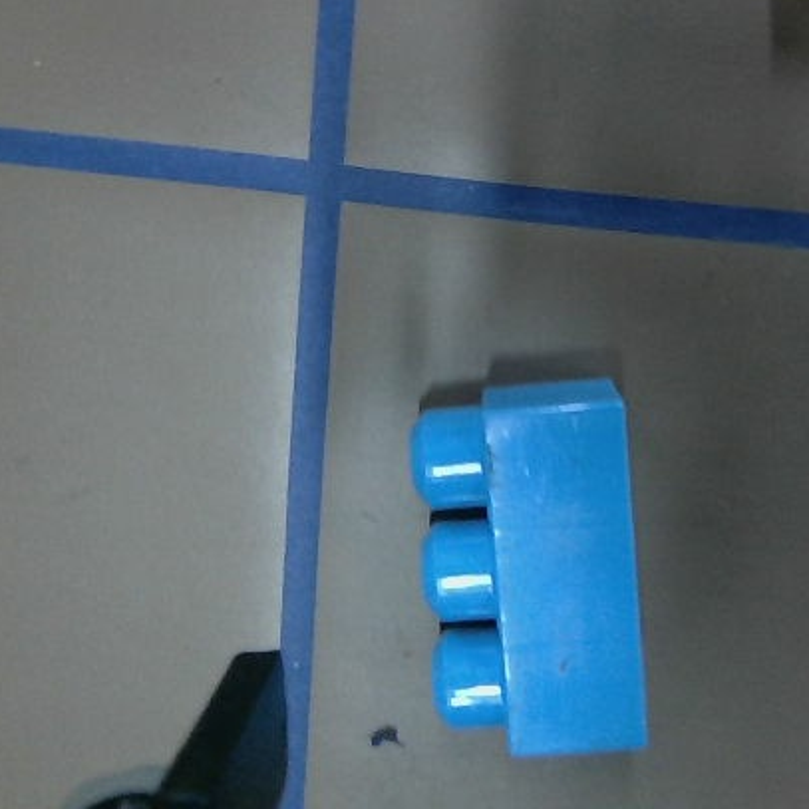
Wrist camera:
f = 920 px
the blue three-stud brick at column 545, row 664 range from camera: 0.224 metres.
